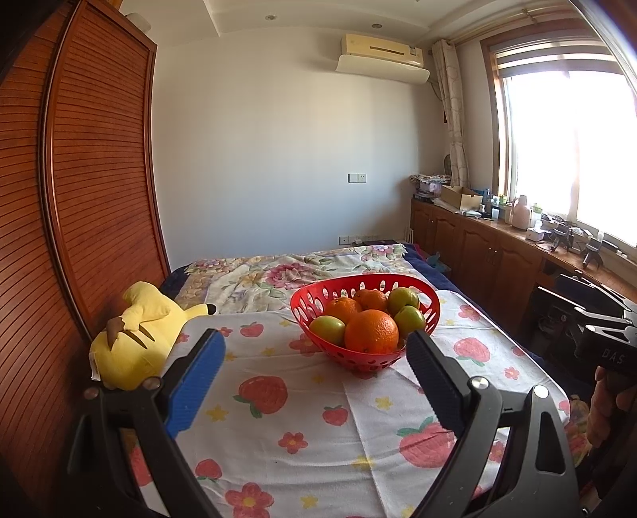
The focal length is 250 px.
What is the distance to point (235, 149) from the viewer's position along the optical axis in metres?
1.87

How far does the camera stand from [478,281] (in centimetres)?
148.0

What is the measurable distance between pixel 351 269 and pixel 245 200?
124.3cm

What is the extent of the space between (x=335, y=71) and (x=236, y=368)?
231.9cm

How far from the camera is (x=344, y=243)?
2379 mm

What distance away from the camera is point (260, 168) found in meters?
1.98

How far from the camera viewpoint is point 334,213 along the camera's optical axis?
7.402 ft

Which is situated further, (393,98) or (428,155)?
(428,155)

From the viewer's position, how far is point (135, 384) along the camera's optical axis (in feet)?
1.39

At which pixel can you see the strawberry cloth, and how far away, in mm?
[298, 399], 318 mm

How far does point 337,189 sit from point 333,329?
1.99 metres

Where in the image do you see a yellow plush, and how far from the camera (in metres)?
[135,339], 0.492 metres

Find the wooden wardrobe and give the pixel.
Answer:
(91, 179)

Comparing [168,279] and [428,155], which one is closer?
[168,279]

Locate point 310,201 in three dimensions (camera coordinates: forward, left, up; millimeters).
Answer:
(2172, 45, 574)

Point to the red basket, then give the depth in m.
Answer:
(365,315), 0.329 m

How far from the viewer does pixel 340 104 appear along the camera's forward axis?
1.85 metres

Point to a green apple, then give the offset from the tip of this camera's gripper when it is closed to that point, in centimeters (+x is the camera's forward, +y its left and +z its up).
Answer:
(327, 330), offset (21.7, -1.7, -6.1)

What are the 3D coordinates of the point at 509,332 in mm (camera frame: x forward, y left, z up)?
(1166, -1251, -442)

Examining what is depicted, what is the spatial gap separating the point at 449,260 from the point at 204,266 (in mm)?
1838

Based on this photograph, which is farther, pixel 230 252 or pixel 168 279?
pixel 230 252

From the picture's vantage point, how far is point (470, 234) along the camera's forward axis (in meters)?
1.52
